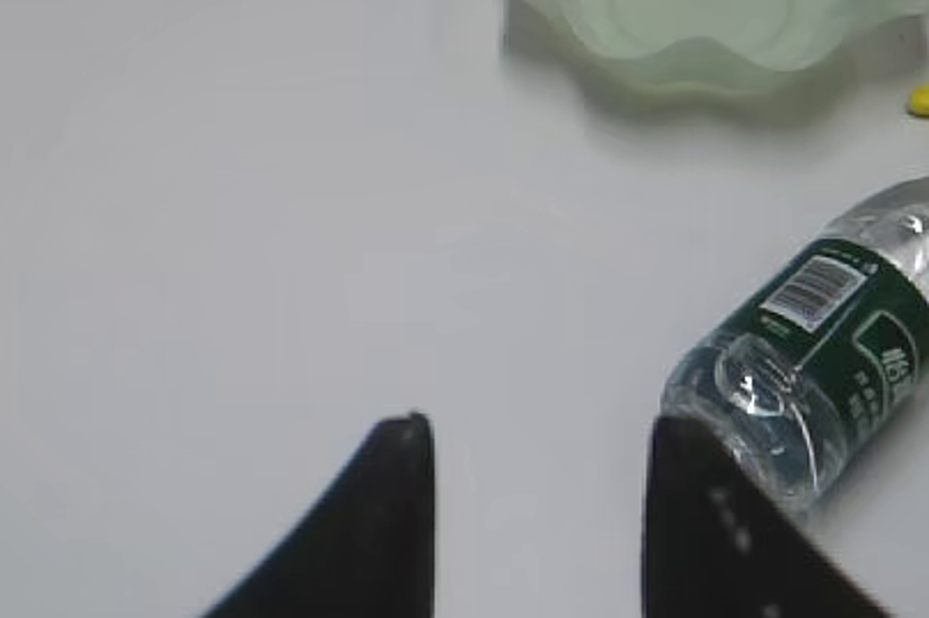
Compute the lateral displacement of the bottle from the center of the fingertips. No need to be exact. -> Just about 3 in to the right.
Report the depth value at the bottle. No need to be exact. -> Approximately 14 in.
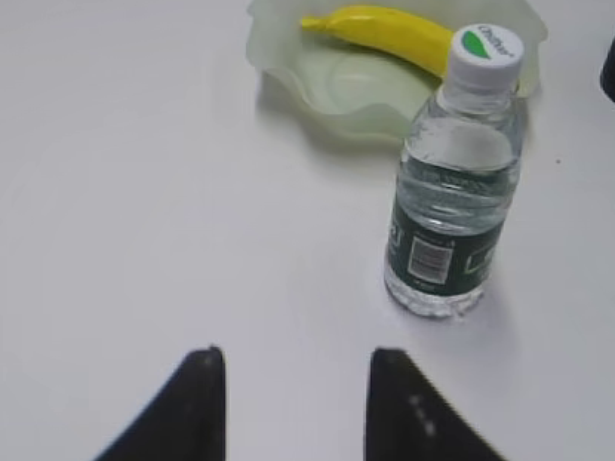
Compute the lateral displacement of the bottle from the center of the fingertips. No need to be exact. -> Just about 3 in to the right.
Report the depth value at the bottle. No need to be exact. -> Approximately 13 in.
